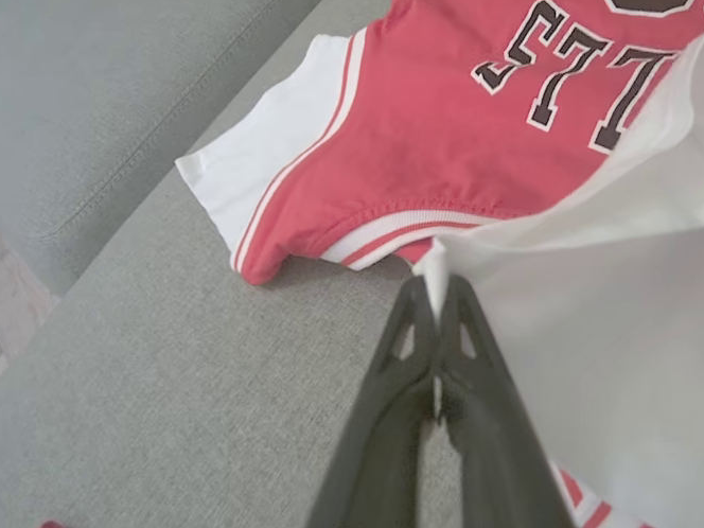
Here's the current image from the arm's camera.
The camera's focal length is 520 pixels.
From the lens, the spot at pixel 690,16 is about 197 mm away.
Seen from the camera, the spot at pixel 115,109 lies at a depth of 546 mm.
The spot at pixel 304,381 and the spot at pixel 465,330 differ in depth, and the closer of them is the spot at pixel 465,330.
